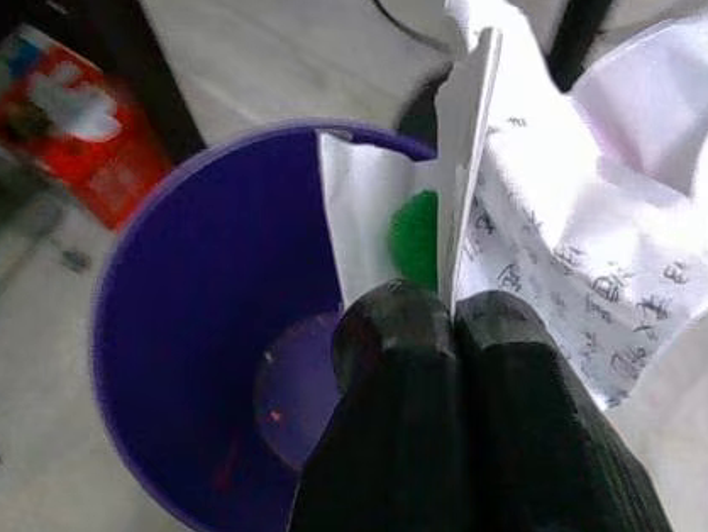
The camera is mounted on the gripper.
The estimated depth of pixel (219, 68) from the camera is 835 mm.
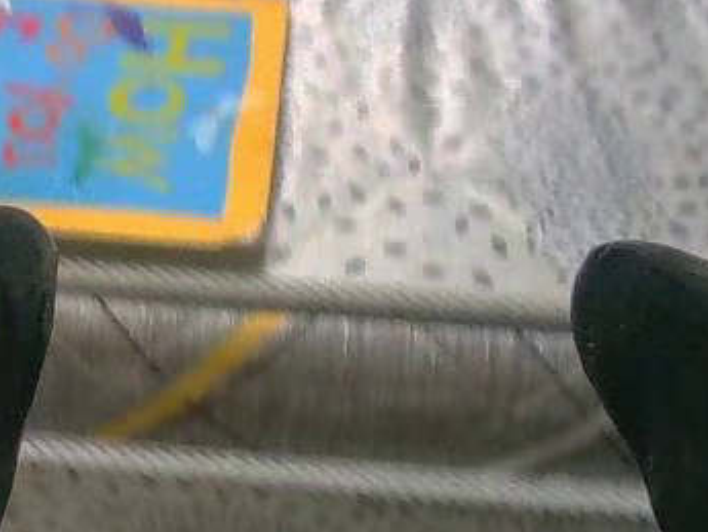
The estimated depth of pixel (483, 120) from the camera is 367 mm.
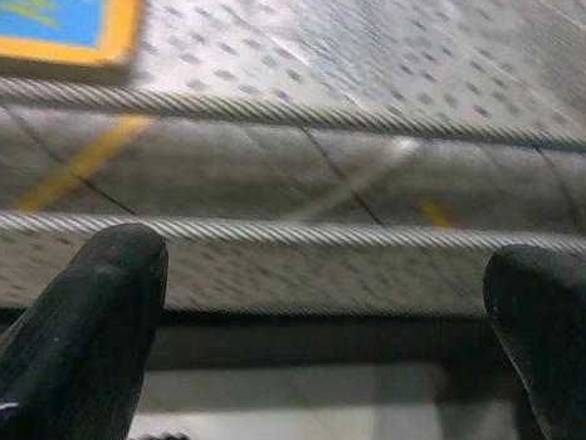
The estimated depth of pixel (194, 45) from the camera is 276 mm.
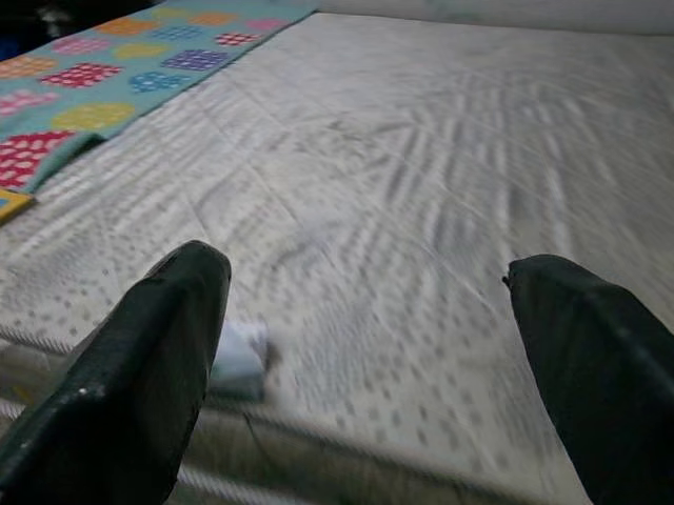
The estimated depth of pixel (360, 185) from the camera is 558 mm.
